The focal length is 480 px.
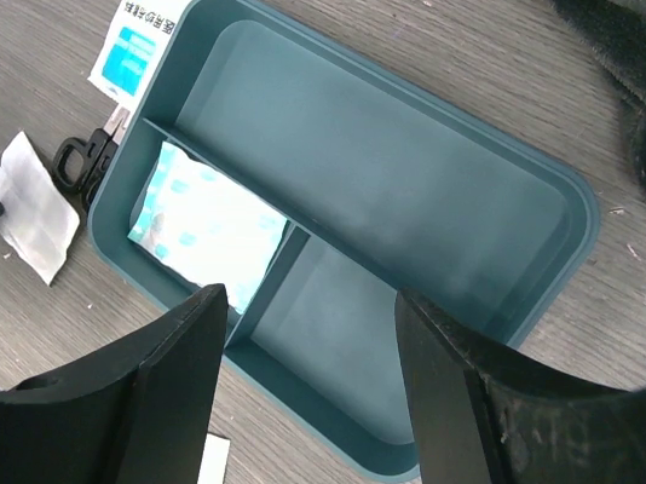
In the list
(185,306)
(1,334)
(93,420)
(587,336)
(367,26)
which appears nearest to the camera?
(93,420)

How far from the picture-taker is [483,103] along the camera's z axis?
21.5 centimetres

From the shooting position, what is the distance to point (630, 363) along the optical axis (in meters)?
0.200

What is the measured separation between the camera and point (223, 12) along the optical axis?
9.53 inches

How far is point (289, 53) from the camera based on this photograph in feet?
0.800

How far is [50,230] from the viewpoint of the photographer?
305 mm

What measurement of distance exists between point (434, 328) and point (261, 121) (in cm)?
17.7

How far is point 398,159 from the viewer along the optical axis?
0.749 feet

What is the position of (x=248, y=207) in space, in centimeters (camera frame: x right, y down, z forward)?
(-3.9, -1.8, 25.1)

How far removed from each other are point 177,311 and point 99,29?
0.245m

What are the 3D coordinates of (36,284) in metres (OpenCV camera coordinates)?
(-0.191, 0.029, 0.312)

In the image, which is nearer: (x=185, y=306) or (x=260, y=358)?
(x=185, y=306)

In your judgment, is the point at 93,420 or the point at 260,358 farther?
the point at 260,358

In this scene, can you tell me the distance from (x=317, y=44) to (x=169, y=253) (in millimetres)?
139

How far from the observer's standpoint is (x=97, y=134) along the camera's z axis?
28.3cm

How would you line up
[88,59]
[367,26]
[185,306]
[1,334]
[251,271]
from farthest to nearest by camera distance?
[1,334] > [88,59] > [251,271] > [367,26] > [185,306]

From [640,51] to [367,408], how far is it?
0.188 m

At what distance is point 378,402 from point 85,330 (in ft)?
0.626

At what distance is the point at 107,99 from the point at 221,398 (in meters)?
0.192

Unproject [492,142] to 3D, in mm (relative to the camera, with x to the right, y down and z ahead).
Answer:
(75, -44, 210)

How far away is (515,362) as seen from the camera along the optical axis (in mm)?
86

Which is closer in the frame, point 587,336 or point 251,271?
point 587,336

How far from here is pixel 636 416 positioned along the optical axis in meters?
0.043
